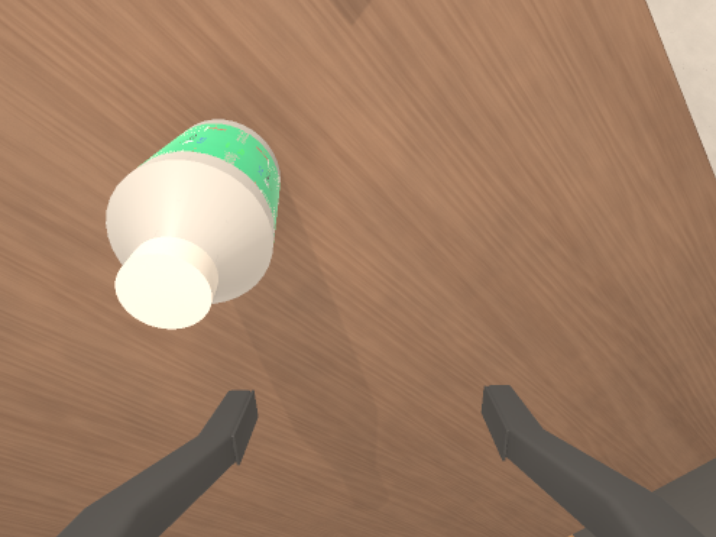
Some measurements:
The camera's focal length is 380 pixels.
Query: distance from camera to the bottle at (194, 223)? Report lengths in centimeters.
Result: 14.1
Query: Taking depth into account, what's the distance between the bottle at (194, 223) and pixel (482, 478)? Report lengths in centimeters.
Result: 48.9
Query: Quick check: how far is pixel (148, 413) from pixel (60, 239)? Report lengths in centimeters.
Result: 17.3
Query: which of pixel (637, 181) and pixel (148, 413) does the camera see from farther away
Result: pixel (148, 413)
Query: Camera-to-pixel (60, 239) range? Report lengths in centimeters.
Result: 25.7
